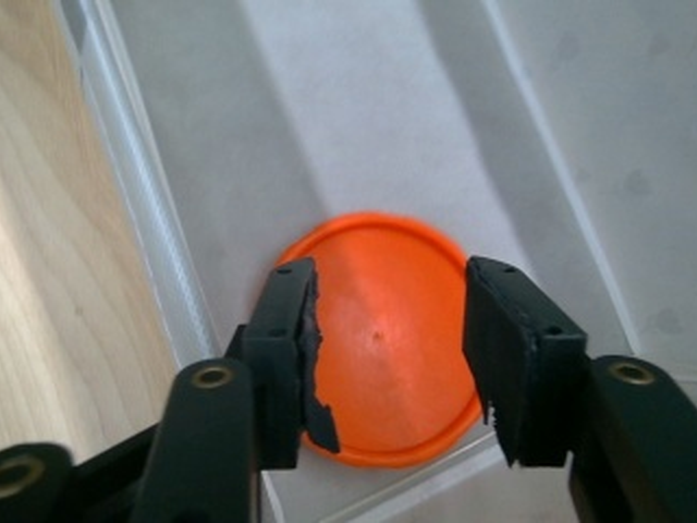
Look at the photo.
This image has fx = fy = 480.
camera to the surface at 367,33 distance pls ~33.7 cm
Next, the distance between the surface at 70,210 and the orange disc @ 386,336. ~19.9 cm
